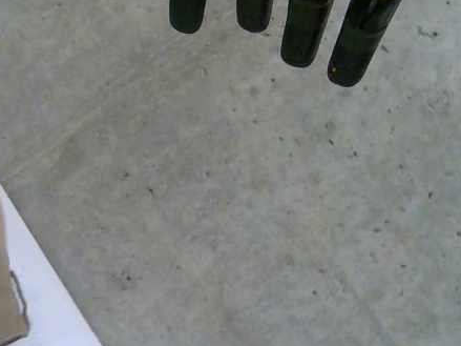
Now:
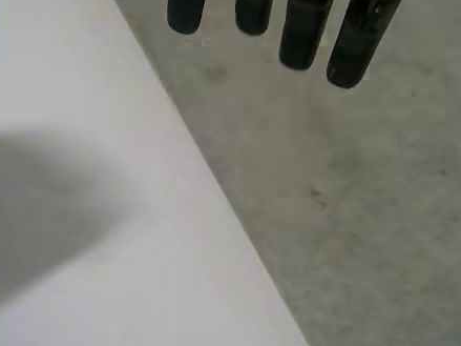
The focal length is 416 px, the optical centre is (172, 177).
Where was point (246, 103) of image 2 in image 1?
[156, 309]
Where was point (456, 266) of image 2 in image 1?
out of view
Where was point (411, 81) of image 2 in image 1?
[309, 281]
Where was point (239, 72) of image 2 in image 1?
[147, 277]
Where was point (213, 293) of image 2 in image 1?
out of view
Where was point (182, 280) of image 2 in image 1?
out of view
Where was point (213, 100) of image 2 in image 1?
[123, 307]
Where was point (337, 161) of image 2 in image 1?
out of view
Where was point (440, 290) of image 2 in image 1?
out of view
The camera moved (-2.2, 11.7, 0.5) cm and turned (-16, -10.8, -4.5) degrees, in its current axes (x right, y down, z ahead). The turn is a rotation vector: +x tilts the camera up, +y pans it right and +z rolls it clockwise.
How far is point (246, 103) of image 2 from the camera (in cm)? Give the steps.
Match in image 1: (156, 309)
Lens distortion: small
Without the rotation = (156, 309) rotated by (16, 10.8, 4.5) degrees = (229, 190)
Shift in y = 190 - 103 = 87 px
Pixels from centre = 190 - 177 = 13 px
Depth = (focal length × move down - pixels from centre × move ahead) / shift = (416 × 11.7 - 13 × 0.5) / 87 = (4867.2 - 6.5) / 87 = 4860.7 / 87 = 55.9 cm
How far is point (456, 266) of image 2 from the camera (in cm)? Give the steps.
Match in image 1: out of view, so can't triangulate
Depth by eye ≈ 50.3 cm
